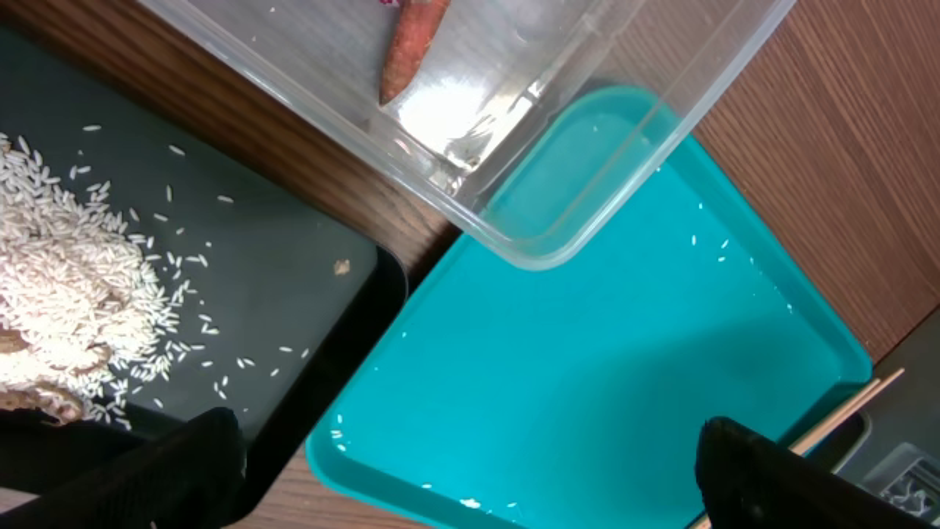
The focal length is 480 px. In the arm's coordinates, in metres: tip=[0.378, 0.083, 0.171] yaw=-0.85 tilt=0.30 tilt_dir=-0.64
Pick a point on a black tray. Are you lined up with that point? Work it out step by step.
Black tray: at (282, 301)
Going straight down, the gripper lands at: (373, 206)
Error right in the image ≈ -0.051 m
Error up in the image ≈ -0.048 m
Image right, in the arm's axes = (cos(yaw), sin(yaw)) = (cos(-0.85), sin(-0.85)) = (0.660, -0.751)
Image up, in the arm's axes = (-sin(yaw), cos(yaw)) = (0.751, 0.660)
Move = error right × image right + error up × image up = -0.051 × (0.660, -0.751) + (-0.048) × (0.751, 0.660) = (-0.070, 0.007) m
Goal = tip + move = (0.378, 0.083) + (-0.070, 0.007) = (0.308, 0.090) m
Distance to move = √((-0.070)² + 0.007²) = 0.070 m
Lined up (within 0.02 m)? 0.070 ≥ 0.02, so no
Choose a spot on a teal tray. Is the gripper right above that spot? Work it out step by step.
Teal tray: at (539, 384)
Going straight down, the gripper lands at: (373, 206)
Error right in the image ≈ 0.104 m
Error up in the image ≈ -0.134 m
Image right, in the arm's axes = (cos(yaw), sin(yaw)) = (cos(-0.85), sin(-0.85)) = (0.660, -0.751)
Image up, in the arm's axes = (-sin(yaw), cos(yaw)) = (0.751, 0.660)
Move = error right × image right + error up × image up = 0.104 × (0.660, -0.751) + (-0.134) × (0.751, 0.660) = (-0.032, -0.167) m
Goal = tip + move = (0.378, 0.083) + (-0.032, -0.167) = (0.346, -0.084) m
Distance to move = √((-0.032)² + (-0.167)²) = 0.170 m
Lined up (within 0.02 m)? 0.170 ≥ 0.02, so no
